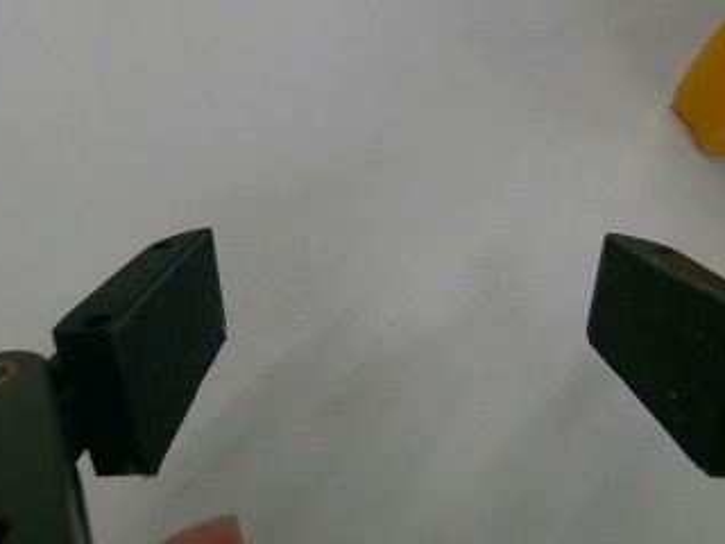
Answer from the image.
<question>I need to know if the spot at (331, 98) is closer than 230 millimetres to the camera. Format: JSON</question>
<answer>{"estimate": true}</answer>
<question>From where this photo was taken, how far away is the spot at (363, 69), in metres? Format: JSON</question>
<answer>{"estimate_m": 0.186}</answer>
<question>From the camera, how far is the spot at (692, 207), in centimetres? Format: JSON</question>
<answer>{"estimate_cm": 15.5}</answer>
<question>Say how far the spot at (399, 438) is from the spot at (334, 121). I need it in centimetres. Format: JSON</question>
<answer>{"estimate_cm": 10.9}</answer>
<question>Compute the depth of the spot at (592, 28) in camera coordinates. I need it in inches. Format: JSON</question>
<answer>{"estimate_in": 7.7}</answer>
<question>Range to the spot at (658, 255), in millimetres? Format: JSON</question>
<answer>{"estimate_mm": 89}</answer>
